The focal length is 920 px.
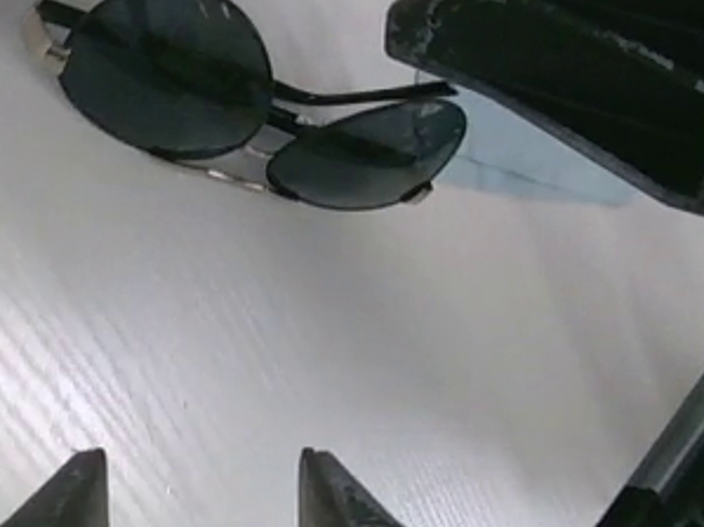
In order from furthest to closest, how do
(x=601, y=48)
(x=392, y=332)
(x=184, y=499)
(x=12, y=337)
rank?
(x=392, y=332) > (x=184, y=499) > (x=12, y=337) > (x=601, y=48)

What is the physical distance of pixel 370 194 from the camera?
1.040ft

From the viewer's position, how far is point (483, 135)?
1.192 feet

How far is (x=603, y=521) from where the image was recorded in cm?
44.0

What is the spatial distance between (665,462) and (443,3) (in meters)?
0.321

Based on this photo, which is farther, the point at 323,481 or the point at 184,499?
the point at 184,499

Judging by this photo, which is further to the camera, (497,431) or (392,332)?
(497,431)

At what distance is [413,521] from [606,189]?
17.2 cm

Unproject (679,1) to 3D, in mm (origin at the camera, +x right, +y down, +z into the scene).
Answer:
(56, -45, 176)

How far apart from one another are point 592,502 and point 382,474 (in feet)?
0.439

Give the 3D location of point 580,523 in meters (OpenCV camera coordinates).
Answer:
(0.099, 0.115, 0.413)

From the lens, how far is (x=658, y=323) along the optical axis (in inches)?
17.88

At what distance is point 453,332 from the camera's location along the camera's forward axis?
35.5 cm

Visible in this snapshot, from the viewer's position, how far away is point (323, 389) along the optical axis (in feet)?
1.021

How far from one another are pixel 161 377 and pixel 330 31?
5.06 inches

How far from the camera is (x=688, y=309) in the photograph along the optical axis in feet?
1.550

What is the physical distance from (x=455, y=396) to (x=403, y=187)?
0.087 metres

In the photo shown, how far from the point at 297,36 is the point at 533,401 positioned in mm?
180

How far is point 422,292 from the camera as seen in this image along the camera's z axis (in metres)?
0.344

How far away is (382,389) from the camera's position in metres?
0.330

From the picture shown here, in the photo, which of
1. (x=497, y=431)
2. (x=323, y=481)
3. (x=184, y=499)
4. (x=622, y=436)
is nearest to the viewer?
(x=323, y=481)

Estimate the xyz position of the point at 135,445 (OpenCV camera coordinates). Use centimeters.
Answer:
(-6.3, 5.3, 26.0)

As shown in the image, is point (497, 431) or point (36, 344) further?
point (497, 431)
